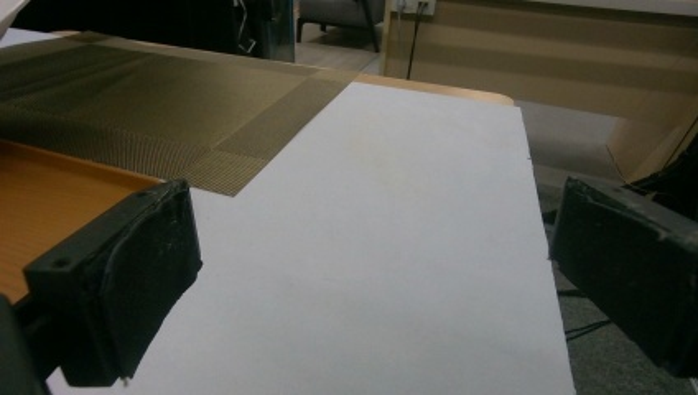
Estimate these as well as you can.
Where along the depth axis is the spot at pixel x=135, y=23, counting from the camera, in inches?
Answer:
It's about 48.6 in away.
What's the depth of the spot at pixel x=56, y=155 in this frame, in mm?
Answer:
Somewhere near 252 mm.
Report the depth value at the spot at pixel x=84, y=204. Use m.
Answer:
Looks like 0.221 m.
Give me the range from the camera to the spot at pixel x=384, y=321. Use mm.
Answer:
166 mm or so.
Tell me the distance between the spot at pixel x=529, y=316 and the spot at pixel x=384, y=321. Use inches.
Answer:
2.8 in or so.
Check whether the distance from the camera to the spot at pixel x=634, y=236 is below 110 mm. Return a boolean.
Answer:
true
